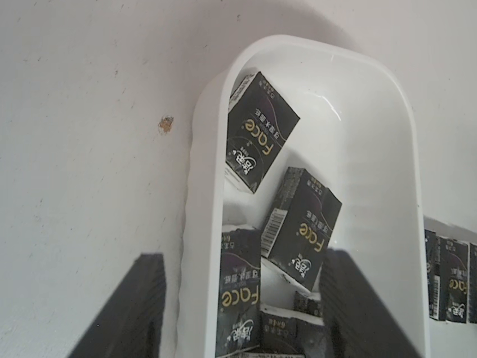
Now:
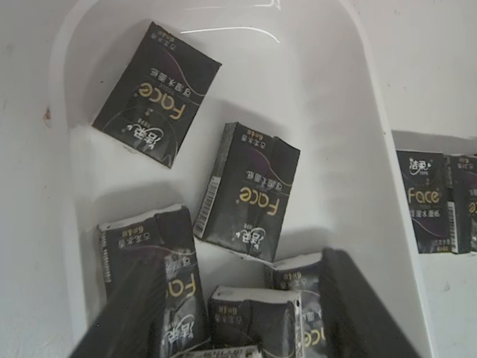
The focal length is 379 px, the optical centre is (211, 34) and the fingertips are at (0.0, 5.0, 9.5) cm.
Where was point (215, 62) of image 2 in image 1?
[296, 116]
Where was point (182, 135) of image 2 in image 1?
[266, 168]
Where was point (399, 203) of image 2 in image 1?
[420, 264]
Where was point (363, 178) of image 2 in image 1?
[390, 239]
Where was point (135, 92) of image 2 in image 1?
[242, 125]
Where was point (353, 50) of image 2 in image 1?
[402, 137]
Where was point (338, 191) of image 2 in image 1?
[361, 245]
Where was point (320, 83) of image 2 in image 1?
[362, 152]
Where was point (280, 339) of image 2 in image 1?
[319, 354]
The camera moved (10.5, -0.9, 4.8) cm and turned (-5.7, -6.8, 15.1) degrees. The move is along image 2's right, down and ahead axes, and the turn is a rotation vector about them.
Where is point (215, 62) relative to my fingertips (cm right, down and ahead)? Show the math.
Match in image 1: (296, 116)
Lens distortion: small
Without the rotation = (296, 116) rotated by (5.7, 6.8, -15.1) degrees = (357, 49)
Parallax in x = 357 - 215 = 142 px
Pixels from centre = 357 - 211 = 146 px
Depth = (focal length * move right - pixels from centre * move ahead) / parallax = (379 * 10.5 - 146 * 4.8) / 142 = (3979.5 - 700.8) / 142 = 3278.7 / 142 = 23.1 cm
Right of the camera = (x - centre x) * depth / focal length = (215 - 211) * 23.1 / 379 = 0.2 cm
Down from the camera = (y - centre y) * depth / focal length = (62 - 34) * 23.1 / 379 = 1.7 cm
Offset = (right, down, depth) - fingertips = (0.2, 1.7, 23.1) - (0.0, 5.0, 9.5) = (0.2, -3.3, 13.6) cm
Between the fingers? no
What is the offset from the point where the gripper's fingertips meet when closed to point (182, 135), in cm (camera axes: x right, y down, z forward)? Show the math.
Match in image 1: (266, 168)
Lens distortion: small
Without the rotation = (266, 168) rotated by (5.7, 6.8, -15.1) degrees = (339, 106)
Parallax in x = 339 - 182 = 157 px
Pixels from centre = 339 - 211 = 128 px
Depth = (focal length * move right - pixels from centre * move ahead) / parallax = (379 * 10.5 - 128 * 4.8) / 157 = (3979.5 - 614.4) / 157 = 3365.1 / 157 = 21.4 cm
Right of the camera ~ -1.7 cm
Down from the camera ~ 5.3 cm
Offset = (right, down, depth) - fingertips = (-1.7, 5.3, 21.4) - (0.0, 5.0, 9.5) = (-1.7, 0.3, 11.9) cm
Between the fingers? no
